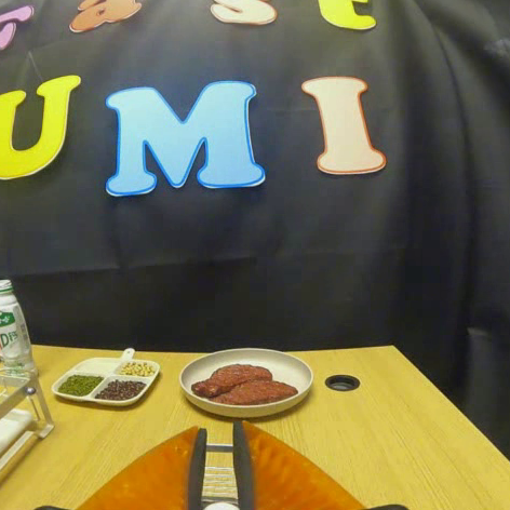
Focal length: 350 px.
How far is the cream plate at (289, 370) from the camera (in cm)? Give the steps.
Actual size ≈ 20.1 cm
Opposite edges: (180, 383), (311, 383)
Size in pixels = 311 - 180 = 131 px
Depth = focal length · actual size / size in pixels = 350 · 20.1 / 131 = 53.7 cm
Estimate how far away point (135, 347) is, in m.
0.804
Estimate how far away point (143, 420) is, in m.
0.440
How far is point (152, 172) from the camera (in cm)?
74.8
